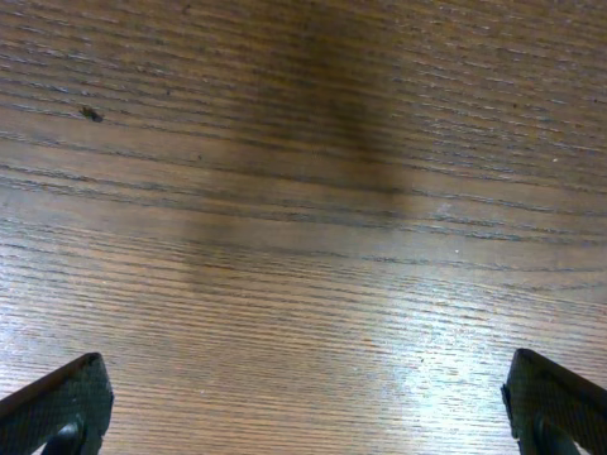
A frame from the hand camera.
which farther pixel (296, 124) vs pixel (58, 430) - Pixel (296, 124)
distance between pixel (454, 101) and pixel (305, 129) - 0.04 m
pixel (454, 101) depth - 0.11 m
pixel (402, 175) depth from viewpoint - 0.11 m
pixel (173, 119) z distance from camera - 0.10 m
